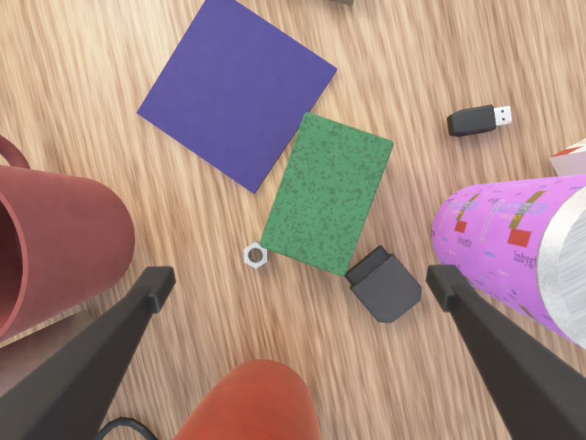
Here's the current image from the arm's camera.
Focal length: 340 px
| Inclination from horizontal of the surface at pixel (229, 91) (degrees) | 0 deg |
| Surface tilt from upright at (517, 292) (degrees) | 0 deg |
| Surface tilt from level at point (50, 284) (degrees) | 88 deg |
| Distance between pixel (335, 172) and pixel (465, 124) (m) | 0.092 m |
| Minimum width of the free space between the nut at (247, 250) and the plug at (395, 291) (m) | 0.054 m |
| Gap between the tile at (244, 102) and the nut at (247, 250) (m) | 0.033 m |
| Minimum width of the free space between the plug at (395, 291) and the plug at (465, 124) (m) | 0.085 m |
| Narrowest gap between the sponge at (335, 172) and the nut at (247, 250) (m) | 0.005 m |
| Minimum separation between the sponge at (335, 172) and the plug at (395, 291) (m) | 0.006 m |
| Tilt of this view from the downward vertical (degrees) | 6 deg |
